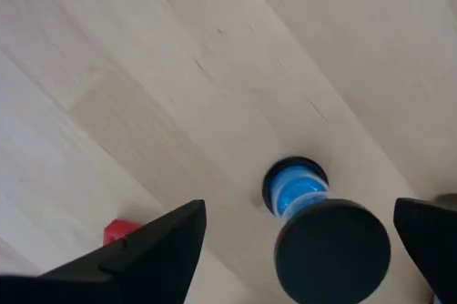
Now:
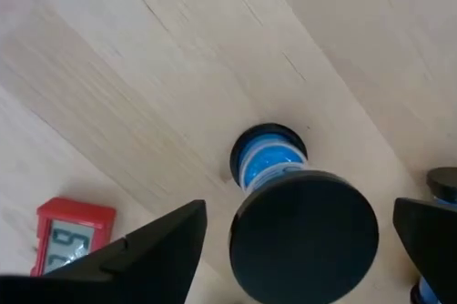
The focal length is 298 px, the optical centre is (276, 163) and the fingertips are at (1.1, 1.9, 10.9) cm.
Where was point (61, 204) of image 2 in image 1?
[122, 225]
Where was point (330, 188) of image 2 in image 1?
[350, 213]
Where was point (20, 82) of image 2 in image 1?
[96, 126]
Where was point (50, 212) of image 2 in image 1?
[113, 232]
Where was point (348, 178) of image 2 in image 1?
[365, 205]
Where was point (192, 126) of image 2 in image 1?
[230, 160]
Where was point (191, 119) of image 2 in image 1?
[230, 154]
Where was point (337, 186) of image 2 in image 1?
[355, 210]
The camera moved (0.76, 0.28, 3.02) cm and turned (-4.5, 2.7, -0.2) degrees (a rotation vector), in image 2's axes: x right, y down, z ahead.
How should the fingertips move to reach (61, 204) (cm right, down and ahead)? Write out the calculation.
Same point in image 1: (122, 225)
Lens distortion: small
Corrected for the turn = (122, 225) rotated by (4.5, -2.7, 0.2) degrees = (106, 202)
Disparity in x = 106 − 61 = 45 px
Pixels from centre = 106 − 276 = -170 px
Depth = (focal length × move right − pixels from centre × move ahead) / disparity = (298 × 0.76 − (-170) × 3.02) / 45 = (226.48 − (-513.4)) / 45 = 739.88 / 45 = 16.4 cm
Right of the camera ≈ -12.0 cm
Down from the camera ≈ 2.3 cm
From the fingertips = (right, down, depth) − fingertips = (-12.0, 2.3, 16.4) − (1.1, 1.9, 10.9) = (-13.1, 0.4, 5.5) cm
If I closed now, would that point be between the fingertips? no
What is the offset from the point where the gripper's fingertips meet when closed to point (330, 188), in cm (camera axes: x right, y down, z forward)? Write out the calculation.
Same point in image 1: (350, 213)
Lens distortion: small
Corrected for the turn = (350, 213) rotated by (4.5, -2.7, 0.2) degrees = (334, 189)
Disparity in x = 334 − 330 = 4 px, too small to triangulate
Depth by eye ≈ 9.1 cm
Right of the camera = (x − centre x) × depth / focal length = (330 − 276) × 9.1 / 298 = 1.6 cm
Down from the camera = (y − centre y) × depth / focal length = (188 − 163) × 9.1 / 298 = 0.8 cm
From the fingertips = (right, down, depth) − fingertips = (1.6, 0.8, 9.1) − (1.1, 1.9, 10.9) = (0.5, -1.1, -1.8) cm
If I closed now, would that point be between the fingertips? maybe
